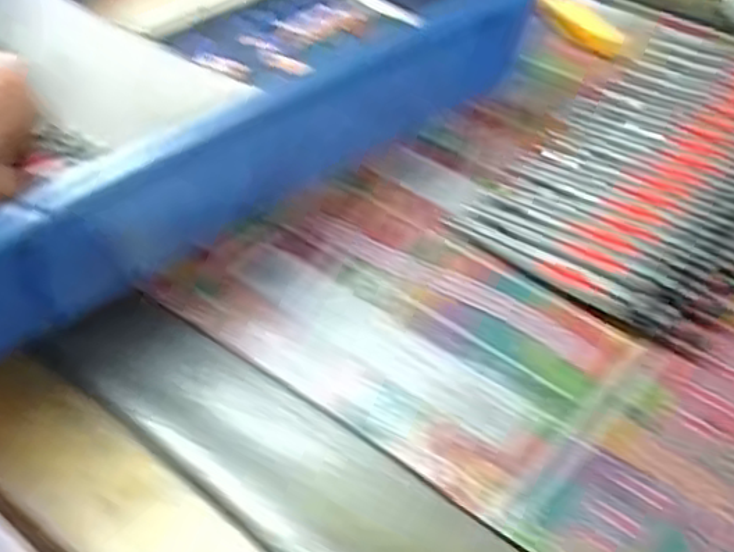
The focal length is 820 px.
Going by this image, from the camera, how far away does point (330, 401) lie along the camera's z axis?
1.151 ft

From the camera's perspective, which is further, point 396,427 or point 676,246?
point 676,246

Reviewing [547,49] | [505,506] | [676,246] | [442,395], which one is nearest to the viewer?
[505,506]

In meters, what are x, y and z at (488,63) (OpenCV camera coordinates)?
(0.068, -0.123, 0.526)

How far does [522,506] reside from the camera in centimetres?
32.3

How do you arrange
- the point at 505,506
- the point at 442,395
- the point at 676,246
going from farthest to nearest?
the point at 676,246 > the point at 442,395 > the point at 505,506

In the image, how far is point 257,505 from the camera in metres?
0.31

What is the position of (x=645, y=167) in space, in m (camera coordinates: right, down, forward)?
(0.144, -0.054, 0.475)

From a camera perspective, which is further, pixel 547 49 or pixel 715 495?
pixel 547 49

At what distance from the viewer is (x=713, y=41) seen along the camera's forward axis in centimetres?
58.9

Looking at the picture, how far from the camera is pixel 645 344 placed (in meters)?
0.39

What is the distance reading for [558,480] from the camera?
0.33 metres

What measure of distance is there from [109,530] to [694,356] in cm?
26.6

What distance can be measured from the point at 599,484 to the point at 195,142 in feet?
0.72

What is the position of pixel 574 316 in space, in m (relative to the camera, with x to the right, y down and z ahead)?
(0.094, 0.021, 0.401)

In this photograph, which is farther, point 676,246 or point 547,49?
point 547,49

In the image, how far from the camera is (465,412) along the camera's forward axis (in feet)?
1.16

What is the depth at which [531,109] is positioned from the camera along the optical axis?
20.75 inches

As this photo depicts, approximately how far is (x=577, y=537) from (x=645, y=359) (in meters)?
0.10

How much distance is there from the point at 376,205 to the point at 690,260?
0.15m

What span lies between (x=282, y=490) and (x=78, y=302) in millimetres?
128

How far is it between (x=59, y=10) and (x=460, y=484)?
1.215 ft

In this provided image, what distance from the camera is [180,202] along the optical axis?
375 mm
